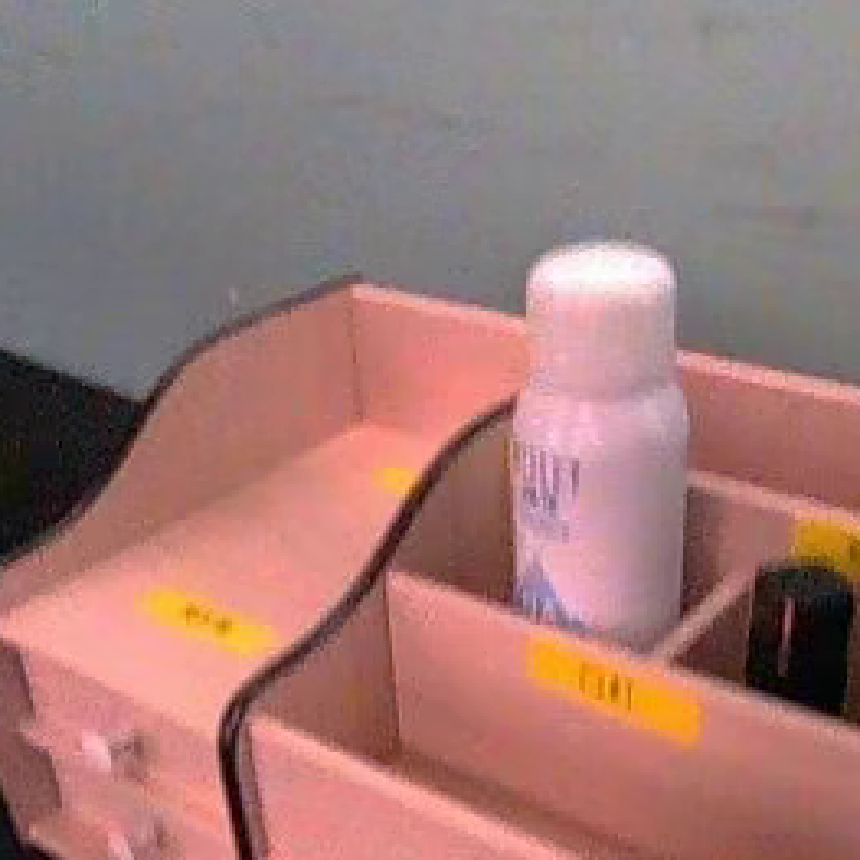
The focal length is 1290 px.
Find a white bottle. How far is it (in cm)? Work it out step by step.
Position in the image: (600, 469)
Endpoints: (590, 634), (609, 242)
Size in pixels = √((609 − 590)² + (634 − 242)²) = 392 px
Real size ≈ 9.7 cm
Depth = focal length × real size / size in pixels = 1290 × 9.7 / 392 = 31.9 cm
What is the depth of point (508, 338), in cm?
43.6
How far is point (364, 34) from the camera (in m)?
0.522
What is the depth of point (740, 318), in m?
0.470
